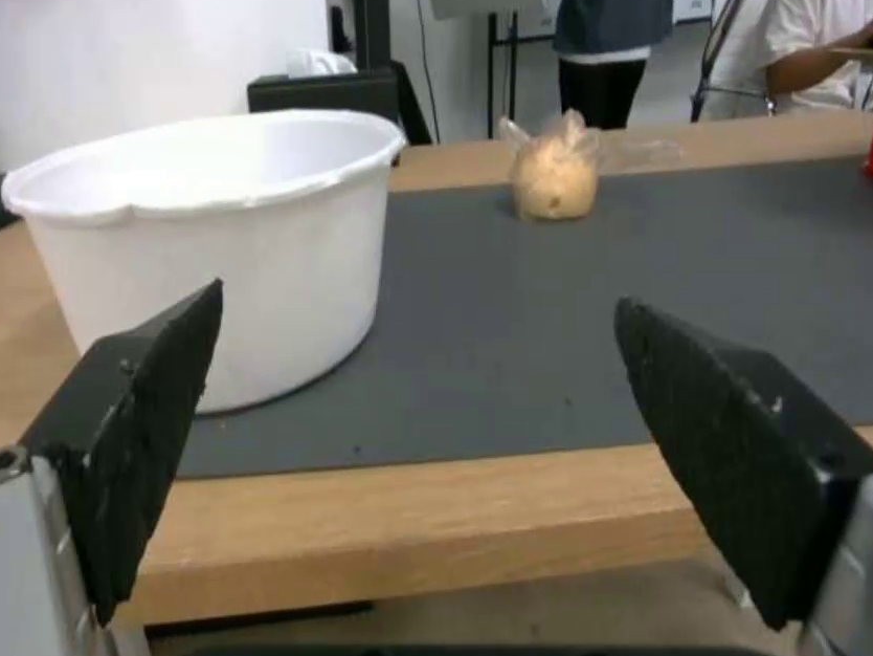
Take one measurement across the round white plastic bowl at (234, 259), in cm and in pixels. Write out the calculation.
Actual size: about 17.8 cm
Endpoints: (57, 295), (383, 230)
Size in pixels = sqrt((383 - 57)^2 + (295 - 230)^2) = 332 px
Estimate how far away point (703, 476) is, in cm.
9.7
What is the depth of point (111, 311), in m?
0.248
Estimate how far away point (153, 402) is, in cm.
9.6
